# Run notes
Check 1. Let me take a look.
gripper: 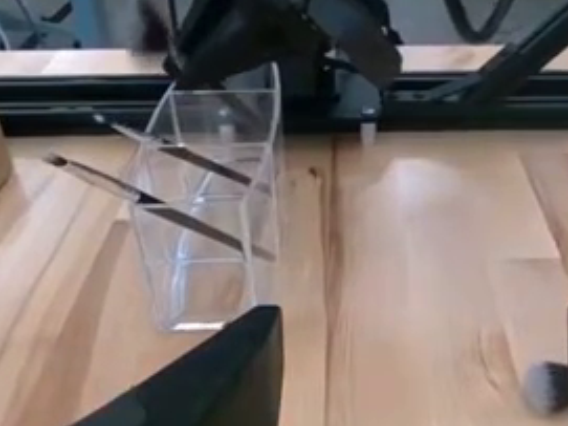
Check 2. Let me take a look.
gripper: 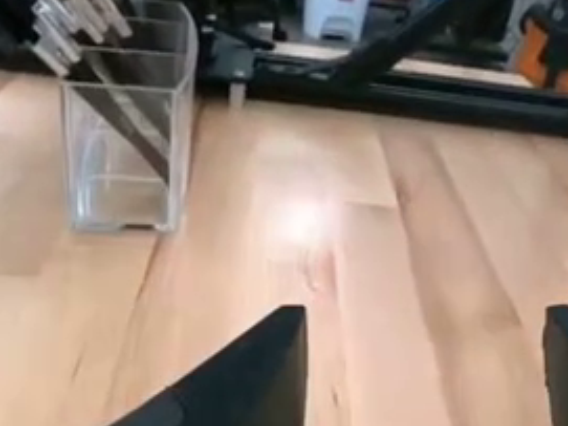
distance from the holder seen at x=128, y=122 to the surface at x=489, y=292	205 mm
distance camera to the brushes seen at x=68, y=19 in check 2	316 mm
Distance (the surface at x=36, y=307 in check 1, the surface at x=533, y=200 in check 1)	311 mm
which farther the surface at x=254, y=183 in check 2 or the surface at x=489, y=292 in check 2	The surface at x=254, y=183 in check 2
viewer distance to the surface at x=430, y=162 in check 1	489 mm
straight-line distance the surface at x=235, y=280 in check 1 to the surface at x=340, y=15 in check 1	160 mm
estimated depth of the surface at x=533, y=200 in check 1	440 mm
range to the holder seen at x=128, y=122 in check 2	353 mm
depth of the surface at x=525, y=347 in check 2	311 mm
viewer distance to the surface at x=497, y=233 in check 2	405 mm
